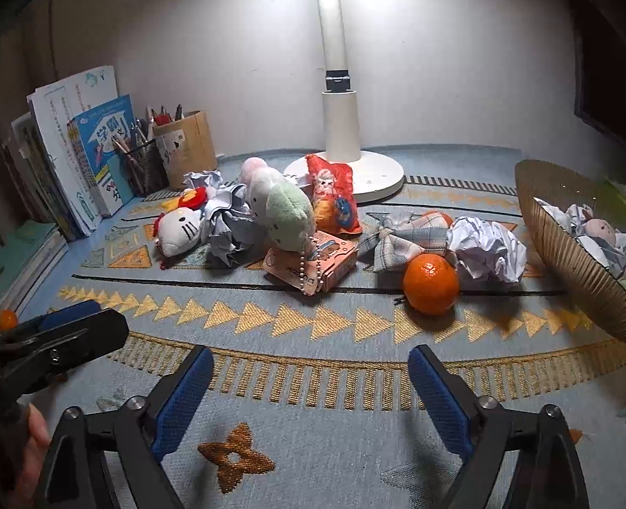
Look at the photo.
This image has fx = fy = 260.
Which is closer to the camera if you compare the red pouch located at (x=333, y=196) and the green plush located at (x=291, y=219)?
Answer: The green plush.
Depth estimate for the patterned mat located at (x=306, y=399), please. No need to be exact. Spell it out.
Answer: Five inches.
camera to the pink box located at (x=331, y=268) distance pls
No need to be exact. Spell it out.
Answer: Seven inches.
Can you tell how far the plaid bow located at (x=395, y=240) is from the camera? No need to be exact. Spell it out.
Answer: Seven inches.
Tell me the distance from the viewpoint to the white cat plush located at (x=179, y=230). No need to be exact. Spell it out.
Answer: Nine inches.
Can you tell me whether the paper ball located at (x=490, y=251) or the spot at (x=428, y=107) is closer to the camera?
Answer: The paper ball located at (x=490, y=251).
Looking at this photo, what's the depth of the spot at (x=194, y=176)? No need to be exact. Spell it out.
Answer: Twelve inches.
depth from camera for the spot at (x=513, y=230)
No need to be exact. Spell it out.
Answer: Nine inches.
